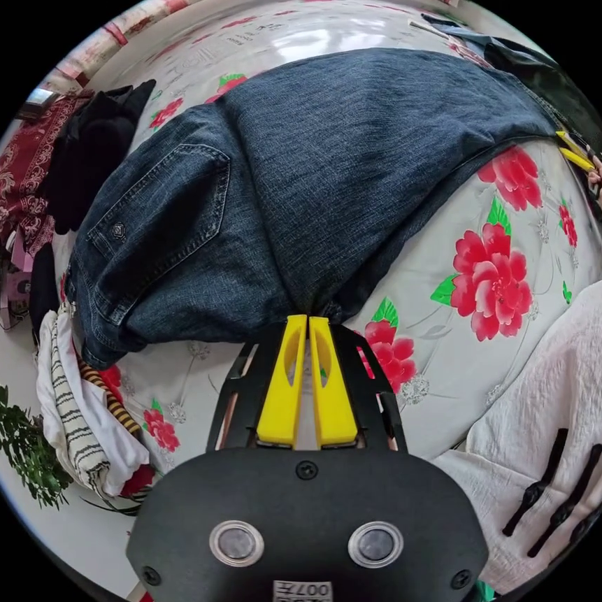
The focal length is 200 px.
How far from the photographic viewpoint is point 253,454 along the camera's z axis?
0.152 ft

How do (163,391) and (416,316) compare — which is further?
(163,391)

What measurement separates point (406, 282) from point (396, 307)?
31 mm

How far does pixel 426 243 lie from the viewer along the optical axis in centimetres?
18.8

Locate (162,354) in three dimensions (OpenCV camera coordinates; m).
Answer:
(-0.209, 0.075, 0.246)

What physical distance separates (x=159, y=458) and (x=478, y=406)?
565 millimetres

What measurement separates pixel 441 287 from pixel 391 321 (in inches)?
2.86

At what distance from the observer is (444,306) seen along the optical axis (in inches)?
7.27

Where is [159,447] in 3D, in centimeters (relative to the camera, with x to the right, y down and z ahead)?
(-28.3, 27.4, 25.3)

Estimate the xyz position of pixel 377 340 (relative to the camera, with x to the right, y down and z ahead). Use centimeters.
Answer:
(8.0, 4.0, 19.5)

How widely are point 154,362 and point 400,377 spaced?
349 millimetres

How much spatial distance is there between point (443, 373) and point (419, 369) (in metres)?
0.035

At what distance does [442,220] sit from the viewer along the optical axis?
0.183 metres

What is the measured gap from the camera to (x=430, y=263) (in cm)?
18.8

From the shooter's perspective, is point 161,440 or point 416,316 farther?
point 161,440

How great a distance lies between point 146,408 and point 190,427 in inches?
4.38

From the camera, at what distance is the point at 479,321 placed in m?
0.171

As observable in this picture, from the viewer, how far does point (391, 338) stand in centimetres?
19.4

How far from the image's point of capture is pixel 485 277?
0.547ft

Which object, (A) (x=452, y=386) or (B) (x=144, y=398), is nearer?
(A) (x=452, y=386)

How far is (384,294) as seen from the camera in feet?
0.641
